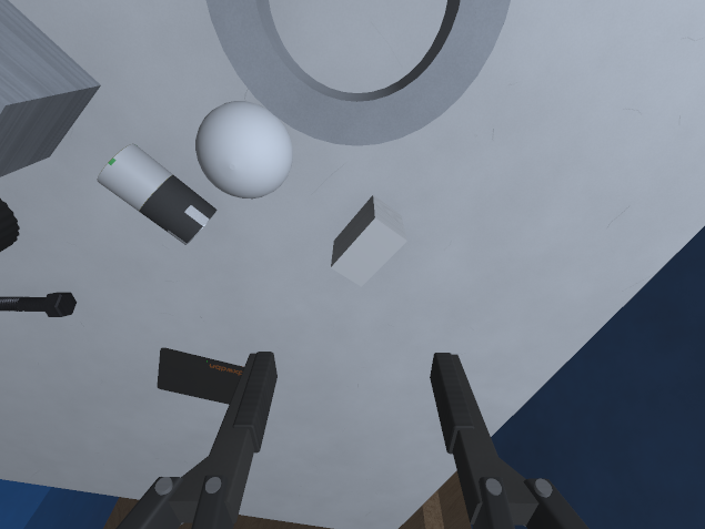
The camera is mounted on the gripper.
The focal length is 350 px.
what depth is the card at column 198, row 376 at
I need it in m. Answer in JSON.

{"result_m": 0.285}

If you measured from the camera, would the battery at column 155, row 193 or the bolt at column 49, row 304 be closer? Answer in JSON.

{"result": "battery"}

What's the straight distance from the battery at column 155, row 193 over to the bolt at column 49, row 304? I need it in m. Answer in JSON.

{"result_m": 0.129}

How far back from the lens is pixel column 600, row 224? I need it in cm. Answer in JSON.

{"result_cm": 20.4}

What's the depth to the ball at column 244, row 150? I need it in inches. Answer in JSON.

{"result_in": 5.6}

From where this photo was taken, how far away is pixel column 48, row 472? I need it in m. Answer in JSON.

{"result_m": 0.383}

